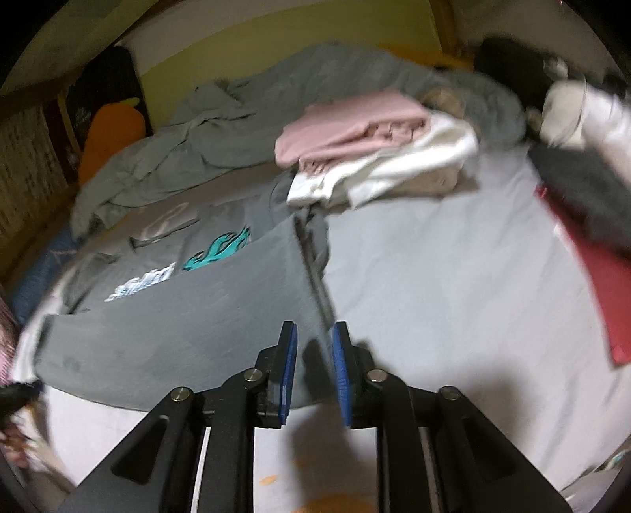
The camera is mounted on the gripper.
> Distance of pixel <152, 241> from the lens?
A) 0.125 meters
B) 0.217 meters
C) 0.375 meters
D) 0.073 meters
C
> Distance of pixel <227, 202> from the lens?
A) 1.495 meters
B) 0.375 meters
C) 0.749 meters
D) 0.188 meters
B
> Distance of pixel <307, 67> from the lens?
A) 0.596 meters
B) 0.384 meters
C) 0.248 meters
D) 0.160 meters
A
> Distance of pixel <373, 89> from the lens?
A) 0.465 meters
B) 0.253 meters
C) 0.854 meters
A
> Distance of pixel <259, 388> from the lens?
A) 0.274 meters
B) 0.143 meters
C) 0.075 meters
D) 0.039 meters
C
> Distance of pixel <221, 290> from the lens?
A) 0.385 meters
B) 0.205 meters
B
